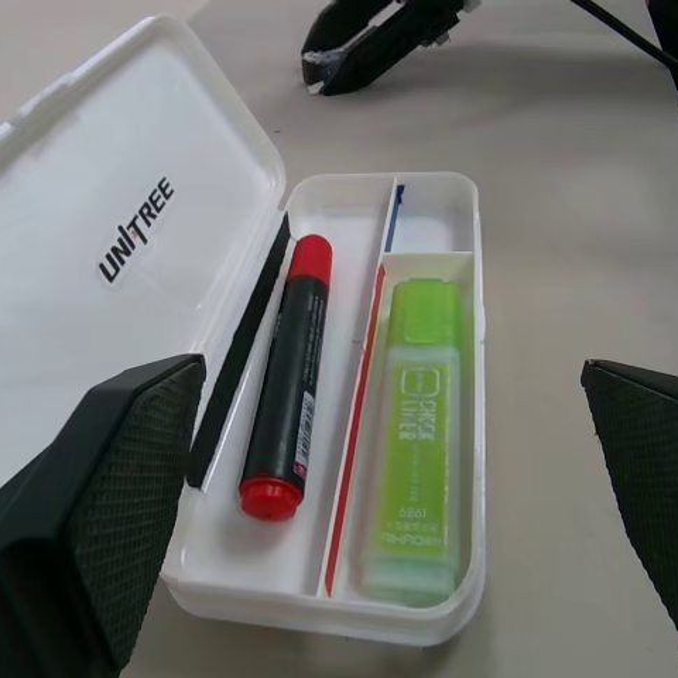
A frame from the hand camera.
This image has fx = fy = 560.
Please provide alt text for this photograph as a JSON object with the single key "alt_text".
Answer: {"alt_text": "An open white pencil case labelled UNITREE, holding a black marker with a red cap and a green highlighter, seen between the black fingers of a gripper."}
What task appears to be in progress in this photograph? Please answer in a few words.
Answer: Packing or unpacking a pencil case
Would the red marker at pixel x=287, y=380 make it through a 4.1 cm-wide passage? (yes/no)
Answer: Yes
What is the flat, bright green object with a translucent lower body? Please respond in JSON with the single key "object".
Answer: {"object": "highlighter"}
